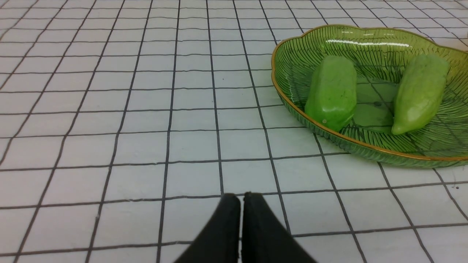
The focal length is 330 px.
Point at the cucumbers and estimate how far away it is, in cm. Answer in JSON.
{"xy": [332, 91], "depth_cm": 31.5}
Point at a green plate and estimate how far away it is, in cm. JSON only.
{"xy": [292, 58], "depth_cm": 41.0}
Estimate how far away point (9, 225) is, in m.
0.247
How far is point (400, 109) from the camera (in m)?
0.327
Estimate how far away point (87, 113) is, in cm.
34.6
